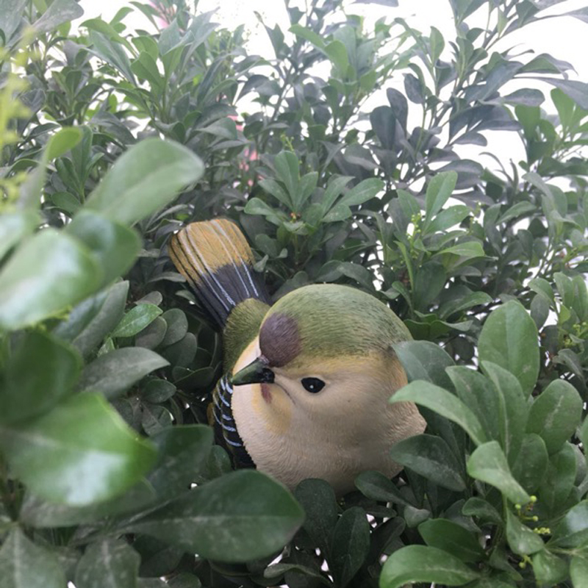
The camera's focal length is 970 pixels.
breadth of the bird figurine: 77mm
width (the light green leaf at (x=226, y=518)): 23mm
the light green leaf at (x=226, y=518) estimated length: 49mm
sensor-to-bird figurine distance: 347mm
